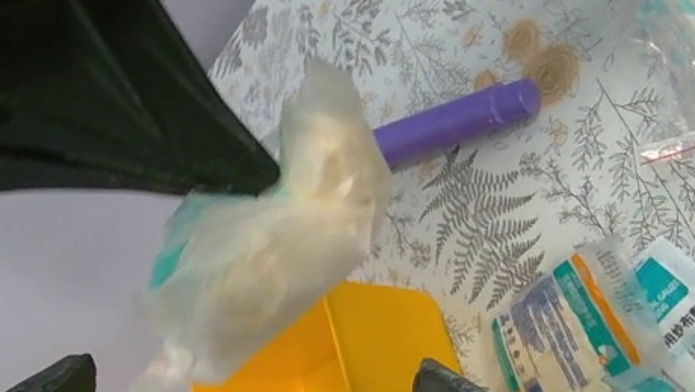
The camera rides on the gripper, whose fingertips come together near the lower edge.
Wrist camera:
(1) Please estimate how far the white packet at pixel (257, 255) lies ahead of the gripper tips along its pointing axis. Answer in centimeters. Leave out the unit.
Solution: 3
